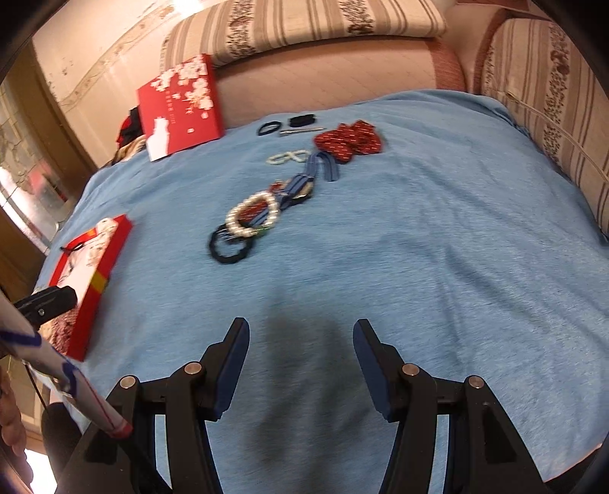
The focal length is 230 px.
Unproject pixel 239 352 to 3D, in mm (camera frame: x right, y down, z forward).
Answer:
(-28, 41, 97)

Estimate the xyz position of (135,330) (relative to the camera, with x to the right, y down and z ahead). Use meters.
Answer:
(-0.187, 0.077, 0.207)

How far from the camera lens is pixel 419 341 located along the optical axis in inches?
5.69

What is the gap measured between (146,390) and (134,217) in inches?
16.15

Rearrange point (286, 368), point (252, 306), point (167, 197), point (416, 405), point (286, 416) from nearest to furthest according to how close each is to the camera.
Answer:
point (416, 405)
point (286, 416)
point (286, 368)
point (252, 306)
point (167, 197)

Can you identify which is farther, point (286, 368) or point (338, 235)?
point (338, 235)

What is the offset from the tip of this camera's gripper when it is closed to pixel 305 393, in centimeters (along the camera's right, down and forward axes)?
(0.2, 5.4, 1.5)

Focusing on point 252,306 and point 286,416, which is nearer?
point 286,416

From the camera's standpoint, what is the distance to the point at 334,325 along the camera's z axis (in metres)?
0.17

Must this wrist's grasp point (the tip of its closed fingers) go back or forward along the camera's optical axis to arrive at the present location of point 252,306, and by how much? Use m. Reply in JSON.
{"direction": "forward", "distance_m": 0.069}

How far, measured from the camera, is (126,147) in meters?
0.61

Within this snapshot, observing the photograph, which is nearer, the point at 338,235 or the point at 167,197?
the point at 338,235

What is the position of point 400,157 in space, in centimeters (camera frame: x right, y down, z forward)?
(12.7, -13.4, 25.9)

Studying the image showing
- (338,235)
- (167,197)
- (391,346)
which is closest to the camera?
(391,346)

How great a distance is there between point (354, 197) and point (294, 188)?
7.2 centimetres

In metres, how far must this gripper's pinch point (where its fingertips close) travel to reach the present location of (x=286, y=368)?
0.05

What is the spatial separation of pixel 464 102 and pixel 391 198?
41.3 cm

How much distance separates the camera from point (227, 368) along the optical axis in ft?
0.26

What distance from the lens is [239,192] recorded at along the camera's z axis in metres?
0.30

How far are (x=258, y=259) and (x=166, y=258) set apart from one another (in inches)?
5.34

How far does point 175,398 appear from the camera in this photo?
0.06 meters

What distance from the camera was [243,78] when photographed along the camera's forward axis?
44.2 cm

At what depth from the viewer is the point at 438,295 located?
0.523ft

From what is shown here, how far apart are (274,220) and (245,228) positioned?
0.03 m

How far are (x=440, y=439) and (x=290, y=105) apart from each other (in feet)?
2.12

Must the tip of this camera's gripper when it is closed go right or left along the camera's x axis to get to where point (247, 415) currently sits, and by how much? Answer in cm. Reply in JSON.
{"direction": "left", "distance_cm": 4.0}

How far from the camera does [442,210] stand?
0.668 feet
